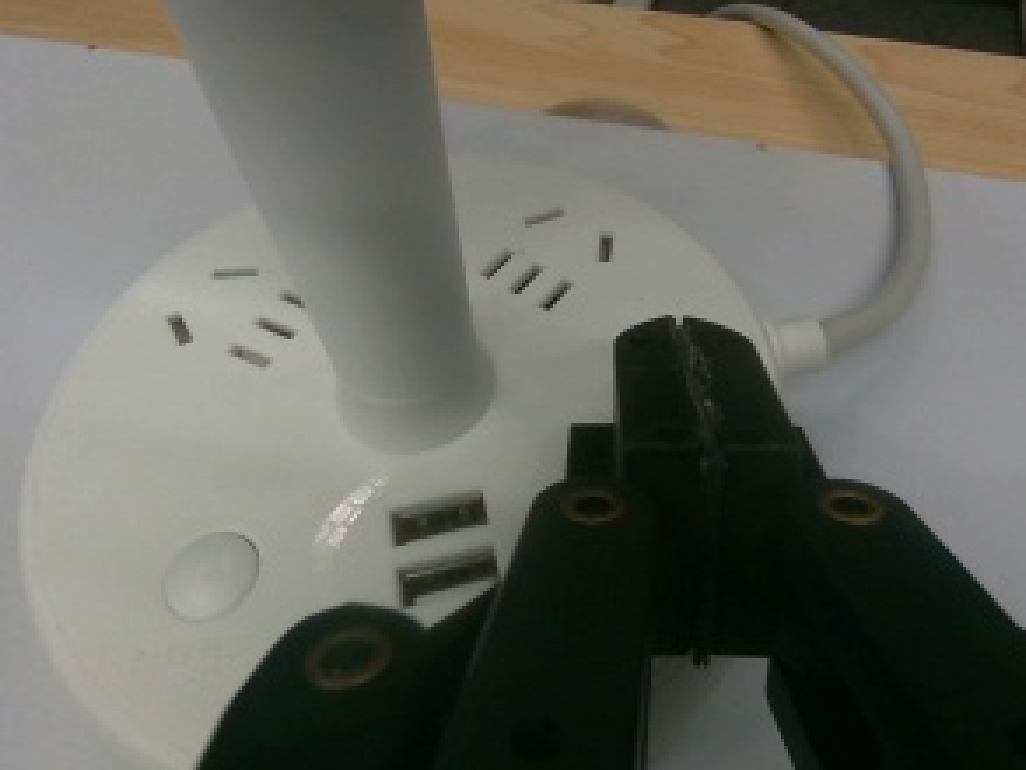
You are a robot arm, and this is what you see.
Could you estimate how far the round button is from the camera? -> around 4 inches
Determine whether the round button is narrower than 1 inch. -> yep
